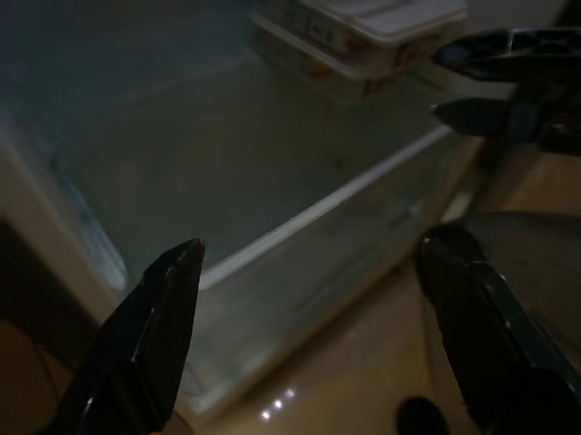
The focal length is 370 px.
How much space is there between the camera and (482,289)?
7.8 cm

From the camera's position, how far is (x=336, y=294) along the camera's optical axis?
53.7 centimetres

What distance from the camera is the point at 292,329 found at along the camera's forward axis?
498mm

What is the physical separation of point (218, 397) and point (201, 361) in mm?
108

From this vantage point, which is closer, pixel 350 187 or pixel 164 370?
pixel 164 370

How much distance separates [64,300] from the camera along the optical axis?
17.2 centimetres

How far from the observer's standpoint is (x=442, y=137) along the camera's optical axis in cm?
44.8

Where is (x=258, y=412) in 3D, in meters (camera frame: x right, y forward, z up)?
(-0.054, 0.543, -0.294)

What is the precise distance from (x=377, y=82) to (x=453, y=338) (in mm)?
380

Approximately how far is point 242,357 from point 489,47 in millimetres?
400

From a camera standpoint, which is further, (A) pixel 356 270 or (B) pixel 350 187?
(A) pixel 356 270

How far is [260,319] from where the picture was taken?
41.4cm

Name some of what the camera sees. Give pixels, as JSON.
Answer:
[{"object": "clear bottom drawer", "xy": [304, 275]}]

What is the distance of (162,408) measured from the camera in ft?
0.244

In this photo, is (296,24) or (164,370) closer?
(164,370)

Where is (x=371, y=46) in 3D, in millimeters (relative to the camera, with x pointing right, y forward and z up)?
(77, 370, 169)

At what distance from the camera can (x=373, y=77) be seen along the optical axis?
1.301 ft

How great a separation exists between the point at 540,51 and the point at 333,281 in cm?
37.4
